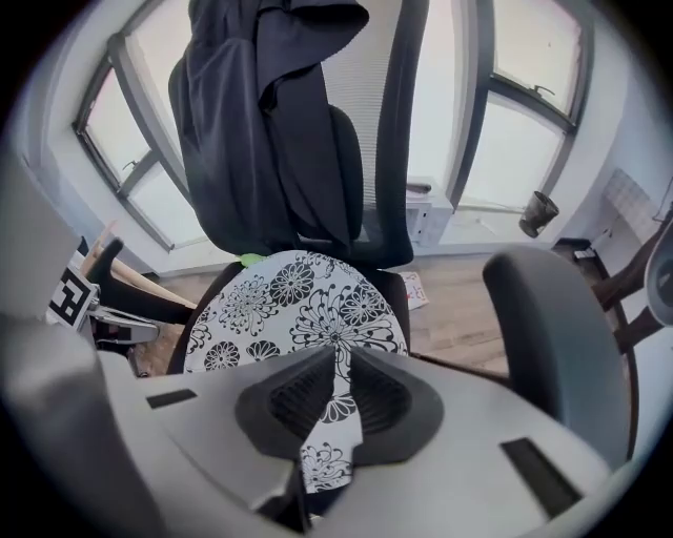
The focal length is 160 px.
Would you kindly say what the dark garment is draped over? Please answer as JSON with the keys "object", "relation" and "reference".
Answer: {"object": "dark garment", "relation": "on", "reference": "chair backrest"}
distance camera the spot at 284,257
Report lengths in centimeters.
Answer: 29.7 centimeters
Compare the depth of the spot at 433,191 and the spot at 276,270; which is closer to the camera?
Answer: the spot at 276,270
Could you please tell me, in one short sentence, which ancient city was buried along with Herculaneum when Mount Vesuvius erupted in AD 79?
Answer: Pompeii was buried along with Herculaneum.
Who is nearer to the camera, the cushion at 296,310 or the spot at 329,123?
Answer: the spot at 329,123
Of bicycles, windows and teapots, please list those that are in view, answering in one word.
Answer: Windows
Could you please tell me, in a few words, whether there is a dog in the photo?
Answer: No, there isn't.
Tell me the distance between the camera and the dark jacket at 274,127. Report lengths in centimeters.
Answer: 16.0 centimeters
